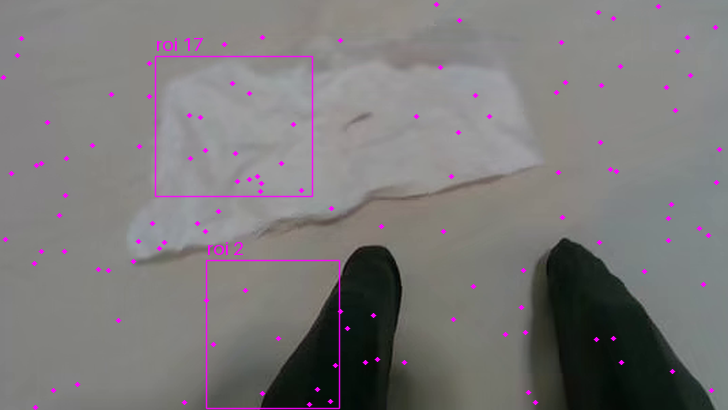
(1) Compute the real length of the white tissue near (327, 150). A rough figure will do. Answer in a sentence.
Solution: From one end to the other, the white tissue near (327, 150) is roughly 0.08 m.
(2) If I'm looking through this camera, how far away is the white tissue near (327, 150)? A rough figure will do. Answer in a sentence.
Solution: In camera coordinates, the white tissue near (327, 150) has a depth of 0.12 m.
